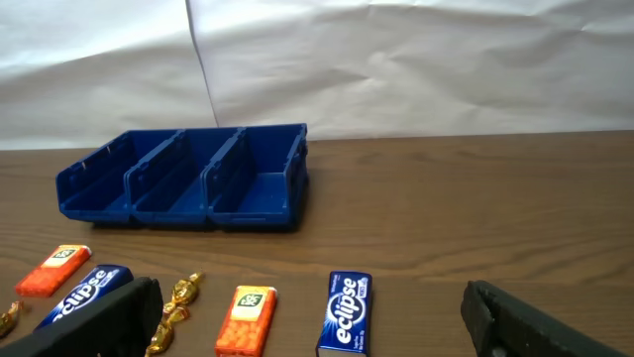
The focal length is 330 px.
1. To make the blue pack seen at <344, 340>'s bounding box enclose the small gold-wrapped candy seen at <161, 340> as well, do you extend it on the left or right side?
left
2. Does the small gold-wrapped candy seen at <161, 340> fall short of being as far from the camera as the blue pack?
yes
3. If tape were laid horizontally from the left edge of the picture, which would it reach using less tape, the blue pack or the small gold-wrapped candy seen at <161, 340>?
the small gold-wrapped candy
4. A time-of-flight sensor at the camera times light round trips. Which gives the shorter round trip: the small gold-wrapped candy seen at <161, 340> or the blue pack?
the small gold-wrapped candy
